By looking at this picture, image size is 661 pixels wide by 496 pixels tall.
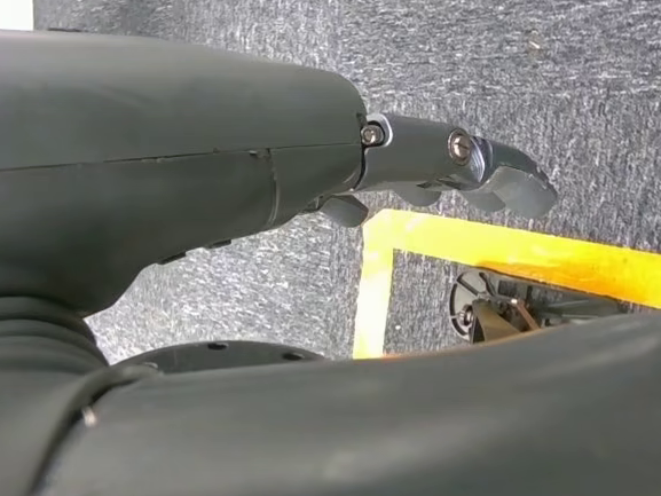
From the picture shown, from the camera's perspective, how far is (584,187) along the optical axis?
53.4cm

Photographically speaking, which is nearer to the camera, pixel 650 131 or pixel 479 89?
pixel 650 131

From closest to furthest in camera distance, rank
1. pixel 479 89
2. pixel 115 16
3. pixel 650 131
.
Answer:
pixel 650 131
pixel 479 89
pixel 115 16

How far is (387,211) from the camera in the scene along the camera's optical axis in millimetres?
747

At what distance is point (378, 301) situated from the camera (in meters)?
0.781

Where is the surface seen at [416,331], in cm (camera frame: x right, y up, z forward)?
(13.2, -12.7, 73.7)

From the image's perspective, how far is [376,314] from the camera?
0.787 metres

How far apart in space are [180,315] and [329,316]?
46.3 cm

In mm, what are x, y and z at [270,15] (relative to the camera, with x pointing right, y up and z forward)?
(-97, 392, 856)

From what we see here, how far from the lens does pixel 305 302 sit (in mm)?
904

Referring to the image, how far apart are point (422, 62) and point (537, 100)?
0.175 meters

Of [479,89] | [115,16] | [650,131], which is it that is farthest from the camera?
[115,16]

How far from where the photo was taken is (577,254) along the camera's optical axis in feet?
1.803

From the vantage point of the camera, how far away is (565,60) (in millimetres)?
536

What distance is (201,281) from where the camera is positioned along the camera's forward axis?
111.1cm

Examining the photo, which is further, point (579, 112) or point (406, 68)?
point (406, 68)

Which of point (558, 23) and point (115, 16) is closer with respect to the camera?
point (558, 23)

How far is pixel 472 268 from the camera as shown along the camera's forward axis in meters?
0.652

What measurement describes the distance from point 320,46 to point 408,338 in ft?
1.565

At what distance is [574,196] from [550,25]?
7.80 inches

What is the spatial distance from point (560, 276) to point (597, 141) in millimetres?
162

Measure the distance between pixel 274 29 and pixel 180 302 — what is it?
63.8 cm

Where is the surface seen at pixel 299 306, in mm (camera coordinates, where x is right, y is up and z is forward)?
(-53, -107, 914)
